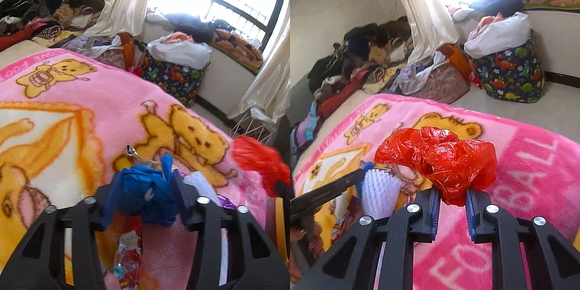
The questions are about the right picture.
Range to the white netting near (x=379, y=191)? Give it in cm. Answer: 19.4 centimetres
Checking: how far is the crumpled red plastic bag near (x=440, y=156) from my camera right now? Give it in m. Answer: 0.109 metres
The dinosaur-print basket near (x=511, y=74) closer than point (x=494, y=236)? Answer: no
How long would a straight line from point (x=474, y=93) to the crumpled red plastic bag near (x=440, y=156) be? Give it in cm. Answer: 133.7 centimetres
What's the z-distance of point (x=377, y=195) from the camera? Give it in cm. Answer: 19.0 centimetres
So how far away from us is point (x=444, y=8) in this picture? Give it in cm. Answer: 105.7 centimetres
